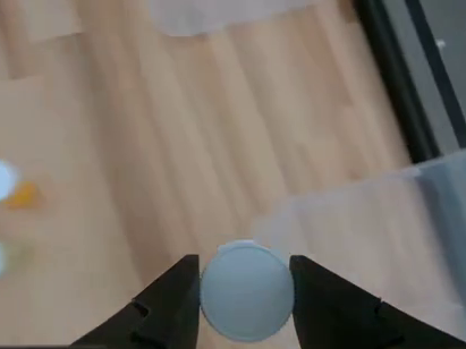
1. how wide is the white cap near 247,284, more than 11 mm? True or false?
True.
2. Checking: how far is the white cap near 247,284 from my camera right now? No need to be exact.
100 mm.
